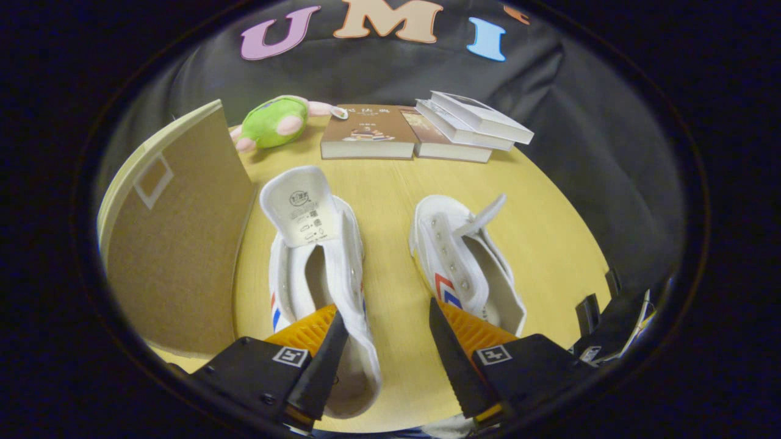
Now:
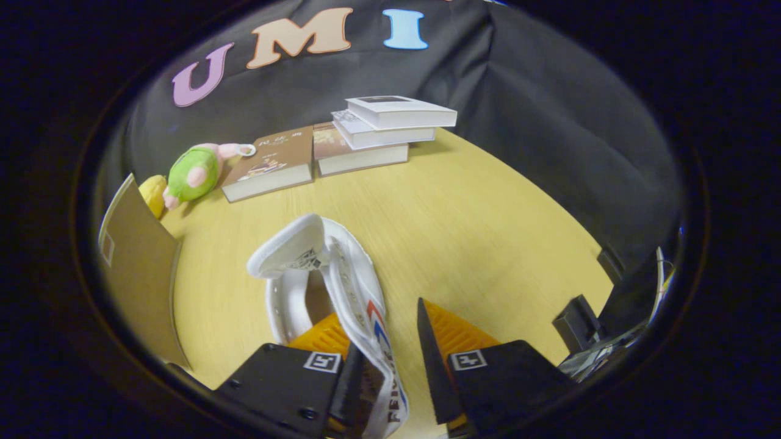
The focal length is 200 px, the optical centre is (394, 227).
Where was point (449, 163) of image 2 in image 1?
[514, 173]
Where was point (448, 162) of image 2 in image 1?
[514, 172]
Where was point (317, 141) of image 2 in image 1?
[412, 124]
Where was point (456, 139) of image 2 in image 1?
[519, 153]
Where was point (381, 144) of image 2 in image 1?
[473, 144]
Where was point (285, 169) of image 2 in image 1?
[393, 142]
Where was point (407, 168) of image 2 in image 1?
[485, 169]
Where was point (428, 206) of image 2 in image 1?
[506, 204]
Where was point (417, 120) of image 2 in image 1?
[505, 132]
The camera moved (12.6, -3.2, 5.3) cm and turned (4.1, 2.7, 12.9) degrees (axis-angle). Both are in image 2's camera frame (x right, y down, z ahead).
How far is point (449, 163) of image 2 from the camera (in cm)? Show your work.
In image 1: (514, 173)
Lens distortion: too large to triangulate
Estimated depth ~ 37.3 cm
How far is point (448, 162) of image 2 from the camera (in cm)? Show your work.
In image 1: (514, 172)
Lens distortion: too large to triangulate
Estimated depth ~ 37.7 cm
